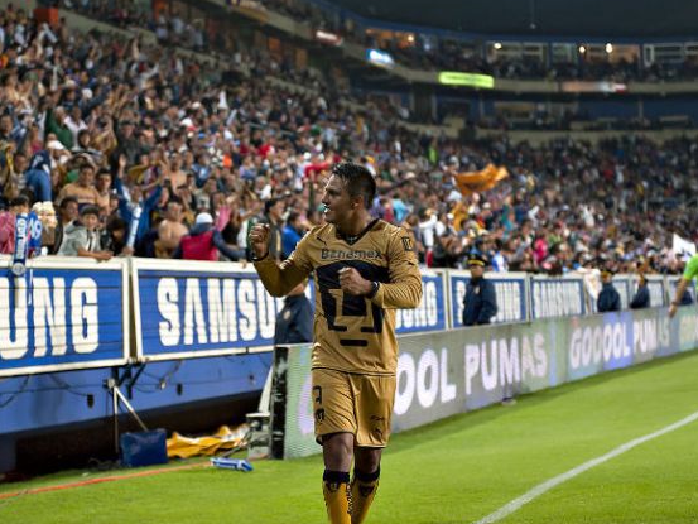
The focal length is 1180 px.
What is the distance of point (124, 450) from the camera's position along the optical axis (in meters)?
11.7

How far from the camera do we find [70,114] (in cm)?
2002

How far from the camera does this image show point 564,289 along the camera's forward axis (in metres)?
28.4

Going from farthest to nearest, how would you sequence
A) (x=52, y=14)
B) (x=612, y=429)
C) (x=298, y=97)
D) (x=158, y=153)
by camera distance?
(x=298, y=97) → (x=52, y=14) → (x=158, y=153) → (x=612, y=429)

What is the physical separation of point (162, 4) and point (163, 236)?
109 feet

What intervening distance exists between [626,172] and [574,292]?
1618 inches

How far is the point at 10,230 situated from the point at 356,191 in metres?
5.93

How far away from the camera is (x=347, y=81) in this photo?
6152cm

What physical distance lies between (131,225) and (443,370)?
15.1 feet

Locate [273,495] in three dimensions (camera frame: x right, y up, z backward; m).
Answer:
(-0.62, -1.91, -9.60)

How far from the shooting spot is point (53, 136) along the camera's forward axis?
18.2 m

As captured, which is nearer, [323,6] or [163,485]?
[163,485]

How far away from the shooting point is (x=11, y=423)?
35.2 ft

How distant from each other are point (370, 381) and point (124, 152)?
45.2ft

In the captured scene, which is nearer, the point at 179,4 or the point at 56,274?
the point at 56,274

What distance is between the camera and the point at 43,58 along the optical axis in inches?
927

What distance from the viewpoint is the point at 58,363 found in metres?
11.3

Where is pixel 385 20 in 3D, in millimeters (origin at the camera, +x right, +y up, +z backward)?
(2136, 14060, -68885)

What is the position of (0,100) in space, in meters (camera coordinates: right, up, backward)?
(-5.51, 2.56, -18.75)

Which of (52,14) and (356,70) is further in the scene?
(356,70)

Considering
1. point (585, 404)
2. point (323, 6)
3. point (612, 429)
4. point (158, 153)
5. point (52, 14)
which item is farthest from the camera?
point (323, 6)

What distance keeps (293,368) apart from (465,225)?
21009mm

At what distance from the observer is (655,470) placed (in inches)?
392
